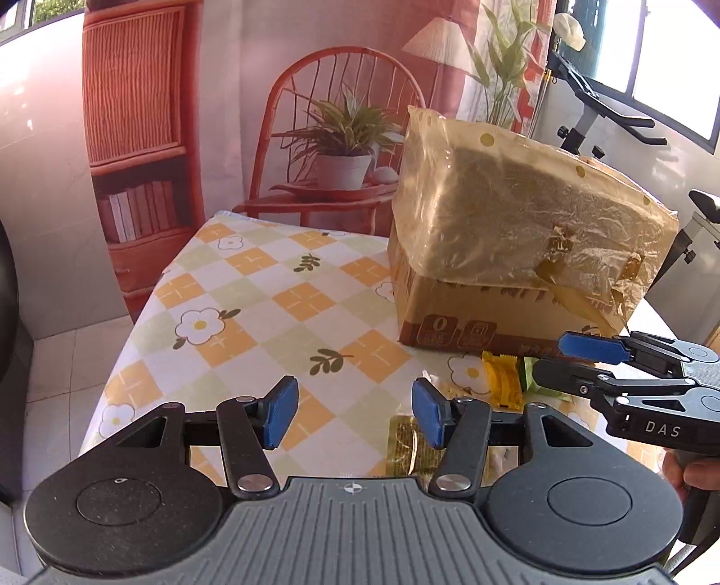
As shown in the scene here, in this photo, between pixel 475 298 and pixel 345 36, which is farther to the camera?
pixel 345 36

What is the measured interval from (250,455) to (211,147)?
2.138 feet

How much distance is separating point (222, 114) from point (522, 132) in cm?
99.5

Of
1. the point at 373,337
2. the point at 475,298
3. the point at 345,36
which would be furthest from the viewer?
the point at 345,36

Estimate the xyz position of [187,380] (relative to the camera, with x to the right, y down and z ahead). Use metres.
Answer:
(-0.167, 0.076, 0.301)

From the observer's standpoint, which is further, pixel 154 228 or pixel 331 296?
pixel 154 228

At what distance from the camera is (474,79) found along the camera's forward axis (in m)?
0.755

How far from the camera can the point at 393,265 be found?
1.514 ft

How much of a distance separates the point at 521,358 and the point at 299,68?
0.646 metres

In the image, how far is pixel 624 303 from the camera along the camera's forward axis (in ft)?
1.020

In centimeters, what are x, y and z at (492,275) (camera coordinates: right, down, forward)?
(13.0, -2.7, 29.9)

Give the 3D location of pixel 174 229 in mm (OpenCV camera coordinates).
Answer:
(-374, -154, 614)

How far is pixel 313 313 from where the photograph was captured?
40.2cm

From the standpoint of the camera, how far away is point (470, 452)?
6.9 cm

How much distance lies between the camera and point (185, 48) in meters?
0.403

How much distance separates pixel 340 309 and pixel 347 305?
0.013 m

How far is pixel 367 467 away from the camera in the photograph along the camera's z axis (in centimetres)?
26.3

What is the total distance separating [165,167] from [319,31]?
1.330ft

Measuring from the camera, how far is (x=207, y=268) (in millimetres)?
444

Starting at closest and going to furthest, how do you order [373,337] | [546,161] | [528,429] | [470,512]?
[470,512]
[528,429]
[546,161]
[373,337]

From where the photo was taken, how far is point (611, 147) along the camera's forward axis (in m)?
1.103

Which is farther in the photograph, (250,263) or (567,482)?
(250,263)

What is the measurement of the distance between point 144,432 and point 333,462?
217mm
